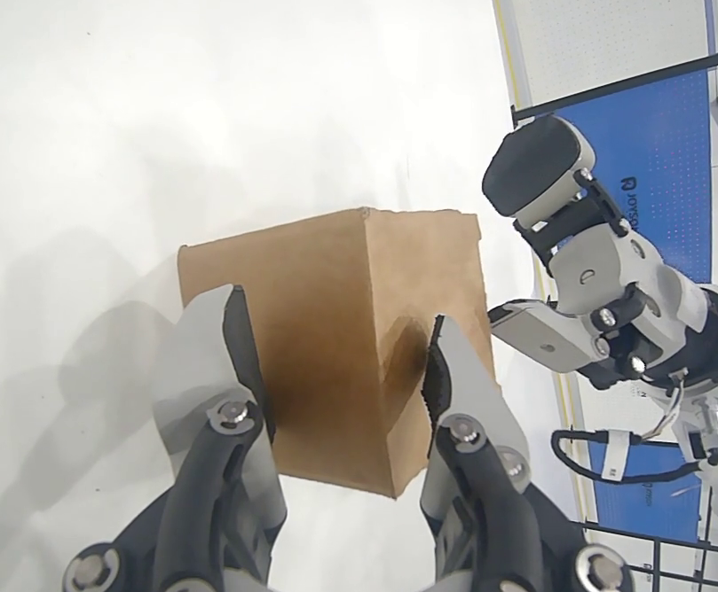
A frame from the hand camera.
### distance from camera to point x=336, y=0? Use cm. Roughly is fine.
The depth is 25 centimeters.

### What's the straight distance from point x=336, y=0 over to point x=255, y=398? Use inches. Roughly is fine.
roughly 10 inches

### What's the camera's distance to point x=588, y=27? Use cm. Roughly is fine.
That's 237 centimeters.

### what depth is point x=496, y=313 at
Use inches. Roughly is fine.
Around 7 inches.

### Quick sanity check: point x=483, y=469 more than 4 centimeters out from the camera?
Yes

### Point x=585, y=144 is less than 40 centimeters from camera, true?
Yes

